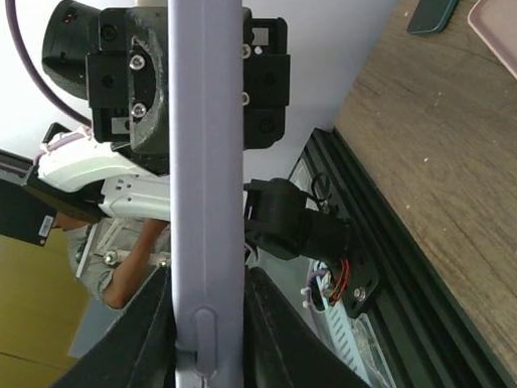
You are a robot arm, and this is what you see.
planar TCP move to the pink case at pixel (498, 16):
right 290 mm, up 25 mm
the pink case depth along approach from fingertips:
339 mm
